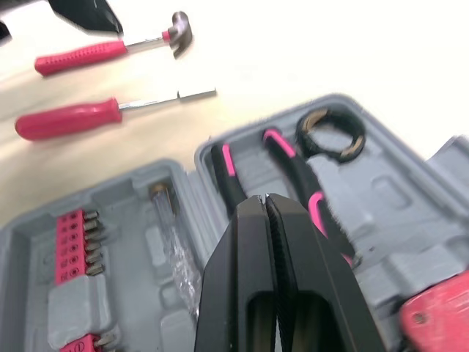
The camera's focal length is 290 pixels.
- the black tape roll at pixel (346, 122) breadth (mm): 46
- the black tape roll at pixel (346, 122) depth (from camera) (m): 0.20
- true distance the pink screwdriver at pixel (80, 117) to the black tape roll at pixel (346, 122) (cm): 22
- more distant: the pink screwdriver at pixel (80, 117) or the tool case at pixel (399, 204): pink screwdriver
